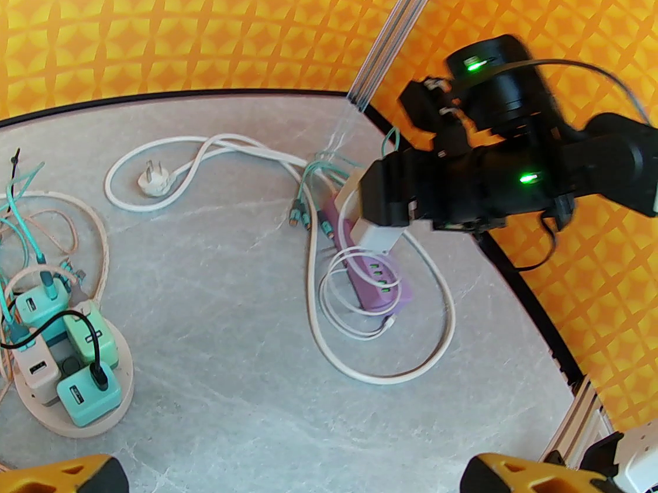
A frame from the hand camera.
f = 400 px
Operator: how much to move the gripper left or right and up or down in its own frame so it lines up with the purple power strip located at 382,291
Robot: right: 12.5 cm, then down: 11.4 cm
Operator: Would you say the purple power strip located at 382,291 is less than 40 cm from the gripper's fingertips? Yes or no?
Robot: yes
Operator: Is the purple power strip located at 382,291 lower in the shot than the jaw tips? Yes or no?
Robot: no
